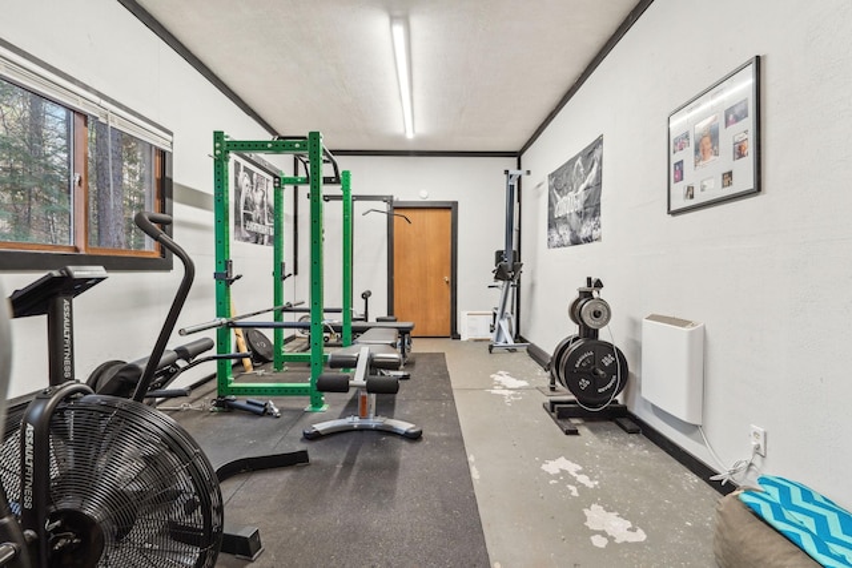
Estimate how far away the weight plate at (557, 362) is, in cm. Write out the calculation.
Endpoints: (574, 334), (554, 384)
Real span ≈ 40.6 cm
Span in the image = √((574 - 554)² + (384 - 334)²) = 54 px
Focal length ≈ 370 px
Depth = focal length · real span / span in the image = 370 · 40.6 / 54 = 278.2 cm
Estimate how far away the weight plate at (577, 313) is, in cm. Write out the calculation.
Endpoints: (581, 297), (575, 324)
Real span ≈ 20.4 cm
Span in the image = √((581 - 575)² + (324 - 297)²) = 28 px
Depth = focal length · real span / span in the image = 370 · 20.4 / 28 = 269.6 cm
